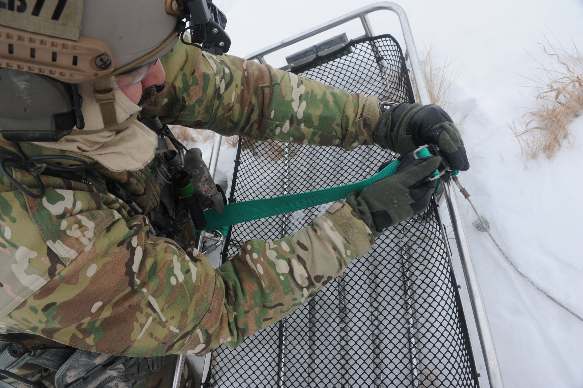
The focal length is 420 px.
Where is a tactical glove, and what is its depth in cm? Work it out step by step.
Position in the image: (397, 194)
Edge pixels: (362, 218), (440, 162)
Apparent span = √((440 − 362)² + (218 − 162)²) = 96 px
Real span ≈ 17.6 cm
Distance from the camera = focal length × real span ÷ apparent span = 420 × 17.6 ÷ 96 = 77.0 cm
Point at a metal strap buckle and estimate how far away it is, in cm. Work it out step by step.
Position in the image: (436, 152)
Edge pixels: (421, 145), (445, 173)
Apparent span = √((445 − 421)² + (173 − 145)²) = 37 px
Real span ≈ 7.1 cm
Distance from the camera = focal length × real span ÷ apparent span = 420 × 7.1 ÷ 37 = 80.6 cm
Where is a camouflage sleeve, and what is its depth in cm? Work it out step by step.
Position in the image: (163, 277)
Edge pixels: (3, 277), (370, 245)
Apparent span = √((370 − 3)² + (277 − 245)²) = 368 px
Real span ≈ 56.3 cm
Distance from the camera = focal length × real span ÷ apparent span = 420 × 56.3 ÷ 368 = 64.3 cm
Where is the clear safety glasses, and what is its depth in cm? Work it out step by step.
Position in the image: (131, 76)
Edge pixels: (111, 87), (157, 60)
Apparent span = √((157 − 111)² + (87 − 60)²) = 53 px
Real span ≈ 7.7 cm
Distance from the camera = focal length × real span ÷ apparent span = 420 × 7.7 ÷ 53 = 61.0 cm
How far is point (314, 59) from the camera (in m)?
1.194
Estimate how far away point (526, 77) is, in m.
1.339
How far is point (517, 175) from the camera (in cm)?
121.0
